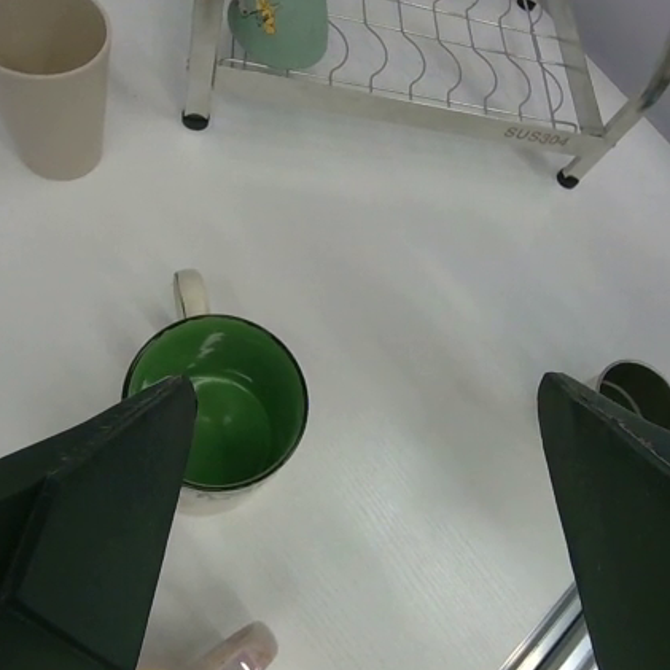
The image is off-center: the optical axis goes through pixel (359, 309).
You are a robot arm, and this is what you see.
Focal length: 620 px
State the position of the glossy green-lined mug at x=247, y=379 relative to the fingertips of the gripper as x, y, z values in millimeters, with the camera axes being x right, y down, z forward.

-80, 30, 288

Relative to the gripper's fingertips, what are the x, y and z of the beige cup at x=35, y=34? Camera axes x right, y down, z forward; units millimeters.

-227, -211, 279

